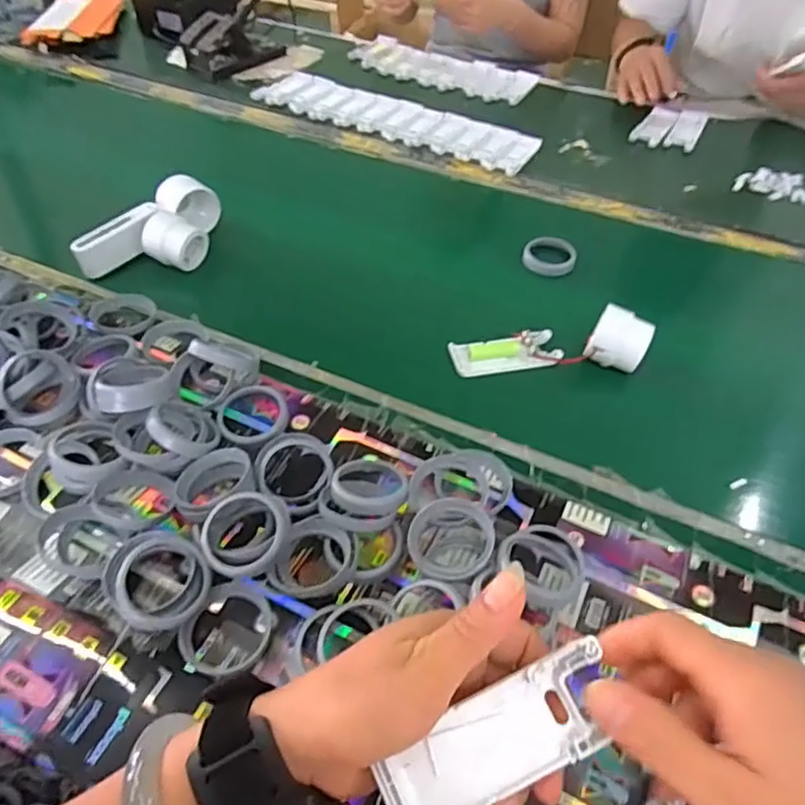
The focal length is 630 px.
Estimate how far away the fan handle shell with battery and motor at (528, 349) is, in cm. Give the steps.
Edges: (447, 344), (654, 337)
True size ≈ 20.1 cm
Size in the image = √((654 - 447)² + (344 - 337)²) = 207 px
Depth = focal length · true size / size in the image = 630 · 20.1 / 207 = 61.2 cm
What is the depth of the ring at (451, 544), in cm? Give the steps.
Edges: (406, 539), (495, 539)
True size ≈ 6.2 cm
Size in the image = 495 - 406 = 89 px
Depth = focal length · true size / size in the image = 630 · 6.2 / 89 = 43.9 cm
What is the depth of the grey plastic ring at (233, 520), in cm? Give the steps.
Edges: (200, 530), (289, 530)
True size ≈ 6.3 cm
Size in the image = 289 - 200 = 89 px
Depth = focal length · true size / size in the image = 630 · 6.3 / 89 = 44.6 cm
